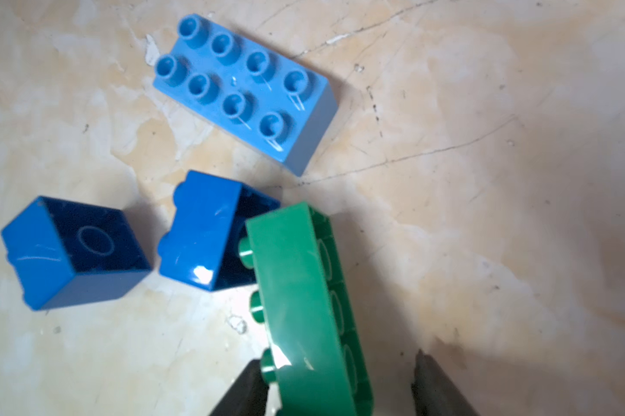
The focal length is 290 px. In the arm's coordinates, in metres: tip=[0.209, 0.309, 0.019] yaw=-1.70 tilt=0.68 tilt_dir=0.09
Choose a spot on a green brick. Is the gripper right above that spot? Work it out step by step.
Green brick: at (310, 334)
Where the gripper would land: (339, 381)
Error right in the image ≈ -0.004 m
Error up in the image ≈ 0.017 m
Image right, in the arm's axes = (cos(yaw), sin(yaw)) = (cos(-1.70), sin(-1.70)) = (-0.129, -0.992)
Image up, in the arm's axes = (-sin(yaw), cos(yaw)) = (0.992, -0.129)
Move = error right * image right + error up * image up = -0.004 * (-0.129, -0.992) + 0.017 * (0.992, -0.129) = (0.017, 0.002) m
New position = tip + move = (0.209, 0.309) + (0.017, 0.002) = (0.226, 0.311) m
Length of the move = sqrt(0.017^2 + 0.002^2) = 0.017 m
Lined up (within 0.02 m)? 0.017 < 0.02, so yes
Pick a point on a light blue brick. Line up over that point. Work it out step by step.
Light blue brick: at (243, 89)
Where the gripper would land: (339, 381)
Error right in the image ≈ -0.035 m
Error up in the image ≈ 0.094 m
Image right, in the arm's axes = (cos(yaw), sin(yaw)) = (cos(-1.70), sin(-1.70)) = (-0.129, -0.992)
Image up, in the arm's axes = (-sin(yaw), cos(yaw)) = (0.992, -0.129)
Move = error right * image right + error up * image up = -0.035 * (-0.129, -0.992) + 0.094 * (0.992, -0.129) = (0.098, 0.023) m
New position = tip + move = (0.209, 0.309) + (0.098, 0.023) = (0.307, 0.332) m
Length of the move = sqrt(0.098^2 + 0.023^2) = 0.101 m
Already lined up (within 0.02 m)? 0.101 >= 0.02, so no
